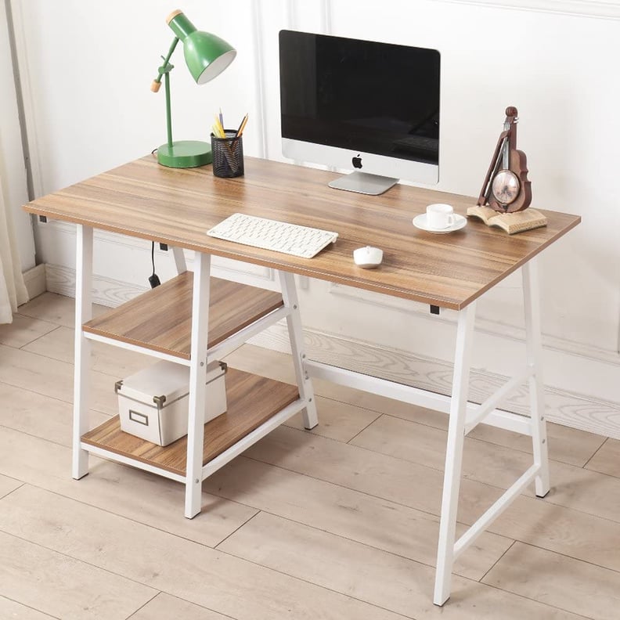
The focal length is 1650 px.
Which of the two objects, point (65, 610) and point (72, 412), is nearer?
point (65, 610)

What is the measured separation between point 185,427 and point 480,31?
1.33 meters

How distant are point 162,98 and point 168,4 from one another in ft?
1.16

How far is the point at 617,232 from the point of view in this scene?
4.41 metres

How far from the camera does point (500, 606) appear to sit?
371cm

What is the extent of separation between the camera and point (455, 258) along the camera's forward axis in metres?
3.61

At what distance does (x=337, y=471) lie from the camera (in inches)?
179

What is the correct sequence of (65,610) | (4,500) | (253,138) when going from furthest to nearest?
(253,138)
(4,500)
(65,610)

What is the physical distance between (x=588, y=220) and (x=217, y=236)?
1181 millimetres

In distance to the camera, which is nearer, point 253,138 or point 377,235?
point 377,235

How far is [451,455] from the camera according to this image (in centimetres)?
357

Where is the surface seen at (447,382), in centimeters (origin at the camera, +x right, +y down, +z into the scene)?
(43, 22, 509)

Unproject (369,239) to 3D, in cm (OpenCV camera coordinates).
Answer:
(14, -16, 379)

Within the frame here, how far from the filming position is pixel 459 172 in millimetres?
4682

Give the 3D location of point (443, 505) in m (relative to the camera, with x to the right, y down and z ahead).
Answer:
(0.30, 0.43, 3.66)

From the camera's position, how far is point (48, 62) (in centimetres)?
585

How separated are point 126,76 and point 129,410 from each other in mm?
1605

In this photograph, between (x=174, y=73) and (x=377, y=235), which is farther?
(x=174, y=73)

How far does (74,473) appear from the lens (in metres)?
4.52

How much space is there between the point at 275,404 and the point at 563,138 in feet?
3.58

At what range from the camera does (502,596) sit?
3.76 meters

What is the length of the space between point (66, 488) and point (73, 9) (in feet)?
6.29

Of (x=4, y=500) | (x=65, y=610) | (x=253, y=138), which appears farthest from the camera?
(x=253, y=138)
